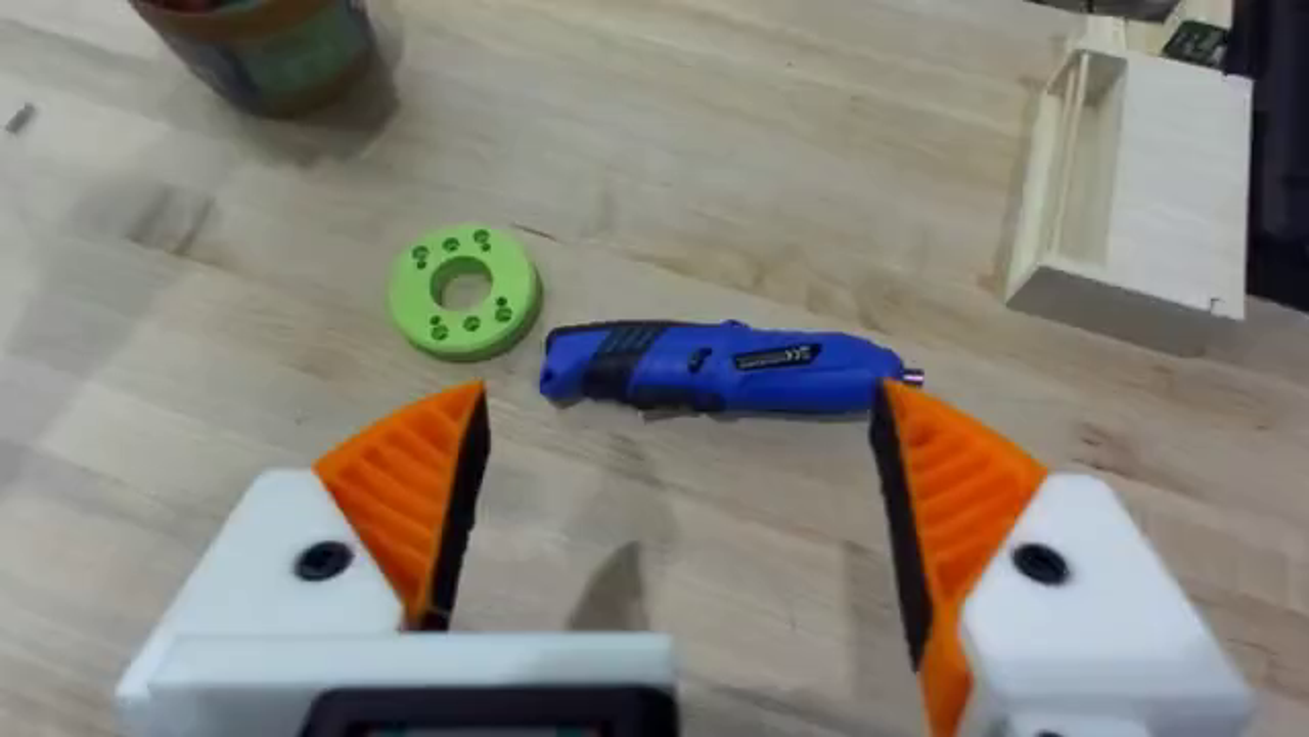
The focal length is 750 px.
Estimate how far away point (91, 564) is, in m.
0.407
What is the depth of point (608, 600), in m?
0.402
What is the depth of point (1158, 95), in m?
0.477
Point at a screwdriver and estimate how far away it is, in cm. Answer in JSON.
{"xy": [716, 369], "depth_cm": 41.0}
